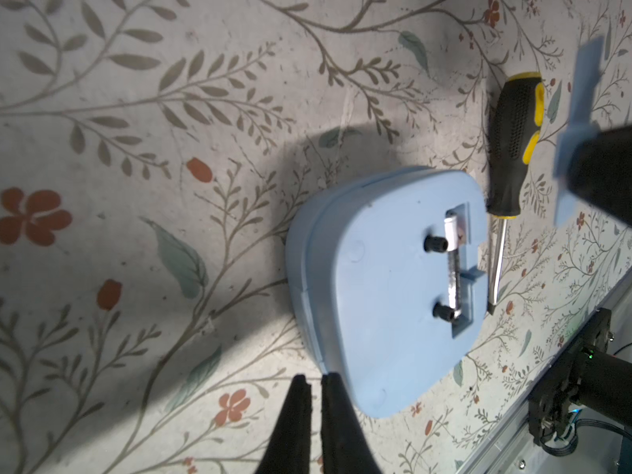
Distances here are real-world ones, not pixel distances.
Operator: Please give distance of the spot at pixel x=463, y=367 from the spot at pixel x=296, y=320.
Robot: 0.159 m
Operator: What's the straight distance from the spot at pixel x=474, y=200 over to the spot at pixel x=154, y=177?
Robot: 0.123 m
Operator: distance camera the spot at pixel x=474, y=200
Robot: 0.113 m
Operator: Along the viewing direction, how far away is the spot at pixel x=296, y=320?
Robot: 0.121 m
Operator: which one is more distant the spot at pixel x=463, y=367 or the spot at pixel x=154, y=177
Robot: the spot at pixel x=463, y=367
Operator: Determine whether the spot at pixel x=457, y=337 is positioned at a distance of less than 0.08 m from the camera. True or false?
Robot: false
